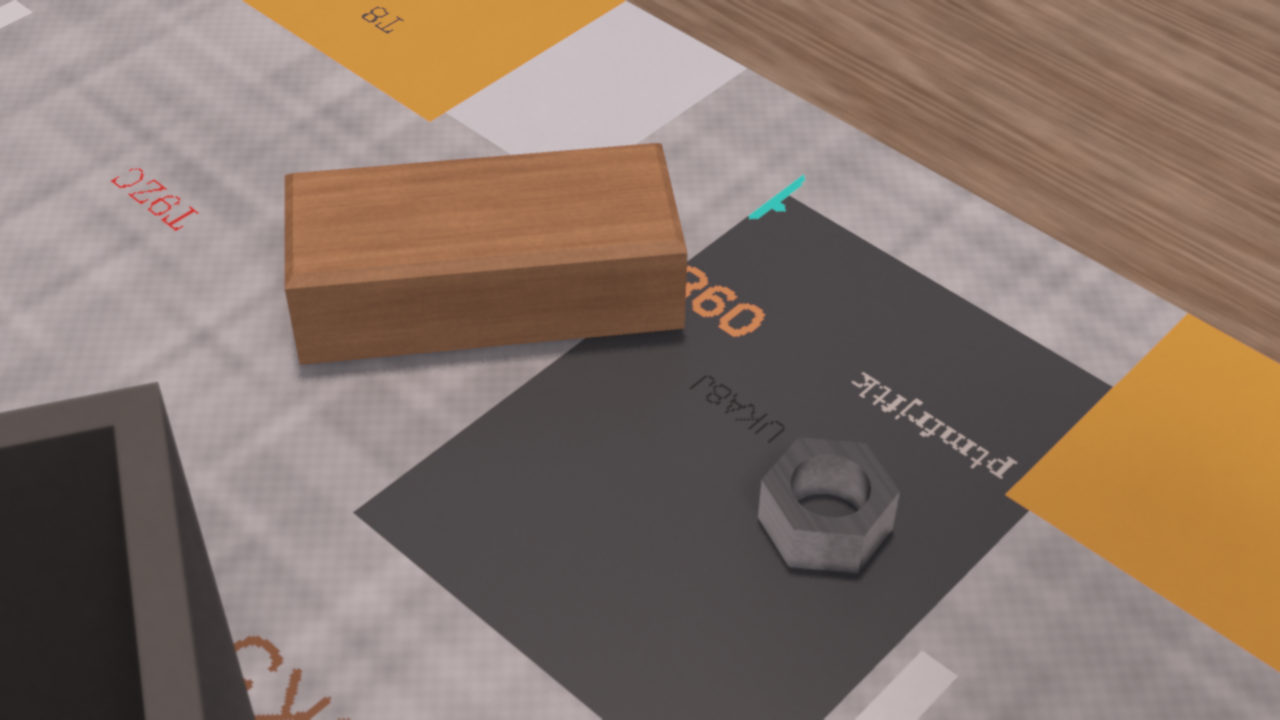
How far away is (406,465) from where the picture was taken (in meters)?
0.241

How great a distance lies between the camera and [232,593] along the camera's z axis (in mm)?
226

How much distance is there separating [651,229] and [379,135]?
0.066 m

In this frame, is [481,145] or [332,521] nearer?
[332,521]

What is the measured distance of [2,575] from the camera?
157mm

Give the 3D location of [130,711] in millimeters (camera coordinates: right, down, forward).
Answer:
(-53, 36, 177)

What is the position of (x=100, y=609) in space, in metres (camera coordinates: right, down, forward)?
(-0.052, 0.024, 0.164)

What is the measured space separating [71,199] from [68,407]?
141 millimetres

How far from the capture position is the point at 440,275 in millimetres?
243

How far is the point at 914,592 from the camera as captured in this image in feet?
0.746

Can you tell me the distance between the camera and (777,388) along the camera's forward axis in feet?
0.828

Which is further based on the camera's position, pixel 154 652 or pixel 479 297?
pixel 479 297

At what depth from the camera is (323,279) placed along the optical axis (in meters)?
0.242

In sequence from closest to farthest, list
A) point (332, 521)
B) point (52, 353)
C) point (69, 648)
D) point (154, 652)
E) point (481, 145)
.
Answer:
point (154, 652)
point (69, 648)
point (332, 521)
point (52, 353)
point (481, 145)

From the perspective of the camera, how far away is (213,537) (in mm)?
232

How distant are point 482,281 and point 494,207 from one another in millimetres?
13

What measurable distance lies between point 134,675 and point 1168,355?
160 millimetres
